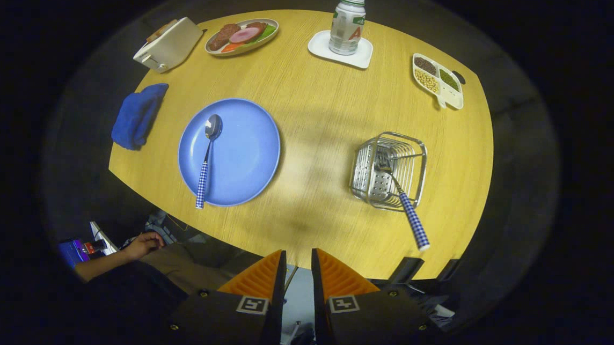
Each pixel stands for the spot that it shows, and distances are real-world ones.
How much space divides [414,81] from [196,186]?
53.0cm

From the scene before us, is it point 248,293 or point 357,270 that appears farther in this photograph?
point 357,270

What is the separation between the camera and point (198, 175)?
29.1 cm

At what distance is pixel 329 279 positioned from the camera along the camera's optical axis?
8.9cm

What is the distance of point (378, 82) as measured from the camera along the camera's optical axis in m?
0.300

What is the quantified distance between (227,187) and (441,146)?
1.436ft

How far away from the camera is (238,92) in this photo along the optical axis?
1.004ft

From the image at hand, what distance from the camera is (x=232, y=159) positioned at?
296mm

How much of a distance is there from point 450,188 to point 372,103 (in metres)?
0.262

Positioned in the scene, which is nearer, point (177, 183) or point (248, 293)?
point (248, 293)

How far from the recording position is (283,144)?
0.299 m

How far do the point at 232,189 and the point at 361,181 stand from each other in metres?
0.223

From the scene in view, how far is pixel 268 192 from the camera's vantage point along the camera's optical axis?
297 millimetres

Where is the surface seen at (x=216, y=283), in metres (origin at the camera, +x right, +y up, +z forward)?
(-0.168, -0.233, 0.231)

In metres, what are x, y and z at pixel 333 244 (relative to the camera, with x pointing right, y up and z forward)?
(0.048, -0.149, 0.291)

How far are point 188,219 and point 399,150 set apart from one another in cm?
44.9

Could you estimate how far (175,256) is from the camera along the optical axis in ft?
0.861

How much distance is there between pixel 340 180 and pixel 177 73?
54.5cm

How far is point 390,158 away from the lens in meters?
0.288

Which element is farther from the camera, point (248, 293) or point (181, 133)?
point (181, 133)

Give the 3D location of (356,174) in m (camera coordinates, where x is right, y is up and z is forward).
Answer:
(0.082, -0.003, 0.286)
